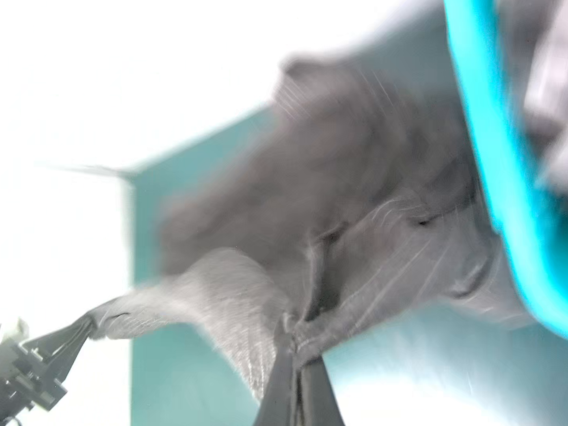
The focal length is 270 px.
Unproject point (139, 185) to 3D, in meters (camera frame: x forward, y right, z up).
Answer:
(0.763, -0.411, 0.077)

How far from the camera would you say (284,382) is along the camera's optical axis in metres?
0.078

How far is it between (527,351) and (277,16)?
1.352 feet

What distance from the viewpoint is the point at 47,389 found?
0.393 meters

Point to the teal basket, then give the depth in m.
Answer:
(481,91), 0.141 m

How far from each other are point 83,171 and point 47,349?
0.466m

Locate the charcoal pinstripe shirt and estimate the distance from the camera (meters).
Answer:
[337, 164], 0.357 meters

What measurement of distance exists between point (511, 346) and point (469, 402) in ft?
0.219

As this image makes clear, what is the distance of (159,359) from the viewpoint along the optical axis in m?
0.633

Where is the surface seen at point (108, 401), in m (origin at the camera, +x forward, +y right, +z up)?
(0.732, -0.463, -0.462)

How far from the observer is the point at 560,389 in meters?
0.223

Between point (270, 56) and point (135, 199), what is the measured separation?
1.961 ft

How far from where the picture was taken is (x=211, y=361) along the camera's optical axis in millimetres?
511

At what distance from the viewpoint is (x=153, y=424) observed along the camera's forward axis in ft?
2.068

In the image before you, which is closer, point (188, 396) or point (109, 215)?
point (188, 396)

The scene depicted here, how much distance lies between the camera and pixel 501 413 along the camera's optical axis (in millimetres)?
246

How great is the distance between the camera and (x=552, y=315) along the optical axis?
14.8cm

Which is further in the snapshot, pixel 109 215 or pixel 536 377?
pixel 109 215

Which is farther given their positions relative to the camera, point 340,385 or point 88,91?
point 88,91
